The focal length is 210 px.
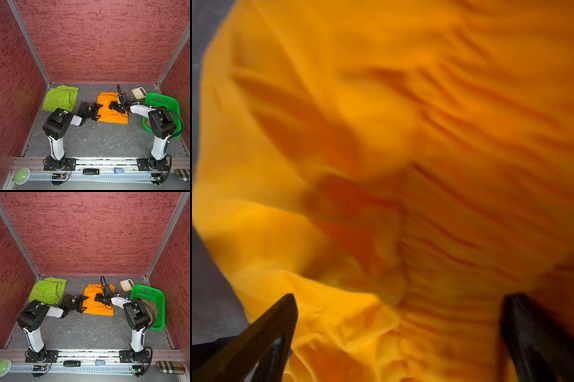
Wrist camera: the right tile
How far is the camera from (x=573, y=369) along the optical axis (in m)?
0.057

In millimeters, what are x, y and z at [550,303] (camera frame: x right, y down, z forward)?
(71, 44, 86)

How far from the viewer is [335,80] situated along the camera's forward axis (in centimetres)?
9.8

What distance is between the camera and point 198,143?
0.255 metres

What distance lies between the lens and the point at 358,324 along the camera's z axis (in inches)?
4.77

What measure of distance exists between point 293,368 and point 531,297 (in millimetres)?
148

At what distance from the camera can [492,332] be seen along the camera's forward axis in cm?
9.3

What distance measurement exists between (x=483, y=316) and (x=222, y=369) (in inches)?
3.75

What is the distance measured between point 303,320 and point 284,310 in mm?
55

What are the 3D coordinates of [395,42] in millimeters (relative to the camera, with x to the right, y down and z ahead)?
(5, -56, 85)

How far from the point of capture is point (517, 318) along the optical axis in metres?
0.081

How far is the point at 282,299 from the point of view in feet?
0.301

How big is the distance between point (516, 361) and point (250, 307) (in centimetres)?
17.1

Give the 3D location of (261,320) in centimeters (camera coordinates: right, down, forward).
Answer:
(-4.3, 4.4, 8.2)

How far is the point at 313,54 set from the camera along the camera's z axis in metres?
0.103

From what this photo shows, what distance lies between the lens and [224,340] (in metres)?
0.197
